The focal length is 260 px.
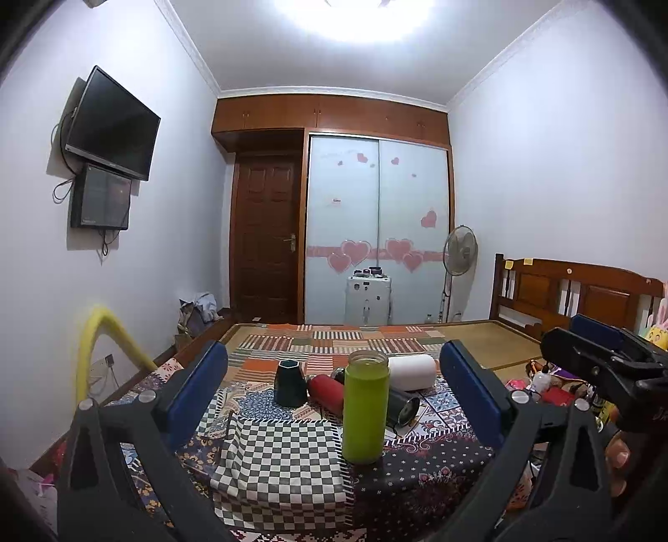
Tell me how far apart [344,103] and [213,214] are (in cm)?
184.6

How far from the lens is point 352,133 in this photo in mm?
2287

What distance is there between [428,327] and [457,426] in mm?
1296

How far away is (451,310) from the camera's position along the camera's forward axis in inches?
93.08

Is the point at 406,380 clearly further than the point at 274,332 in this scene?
No

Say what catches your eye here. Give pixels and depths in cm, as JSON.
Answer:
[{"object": "upright green bottle", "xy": [366, 407], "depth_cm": 29.6}, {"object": "patchwork-covered bench", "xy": [288, 471], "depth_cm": 28.2}]

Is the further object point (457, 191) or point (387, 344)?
point (457, 191)

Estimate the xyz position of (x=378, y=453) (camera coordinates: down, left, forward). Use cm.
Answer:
(27.4, -6.4, 30.6)

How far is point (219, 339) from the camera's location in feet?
4.09

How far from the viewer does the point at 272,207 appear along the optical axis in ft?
9.60

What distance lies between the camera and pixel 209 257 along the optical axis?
2.55 meters

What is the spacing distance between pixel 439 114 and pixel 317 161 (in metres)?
1.53

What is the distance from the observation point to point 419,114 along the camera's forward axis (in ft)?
7.60

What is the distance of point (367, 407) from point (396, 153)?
253.6cm

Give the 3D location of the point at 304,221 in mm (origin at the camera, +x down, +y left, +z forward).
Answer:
(-446, 284, 2351)

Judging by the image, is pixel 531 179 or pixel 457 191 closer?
pixel 531 179

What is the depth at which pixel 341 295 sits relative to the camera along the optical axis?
245.5 cm

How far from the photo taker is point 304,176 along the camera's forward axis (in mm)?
2309
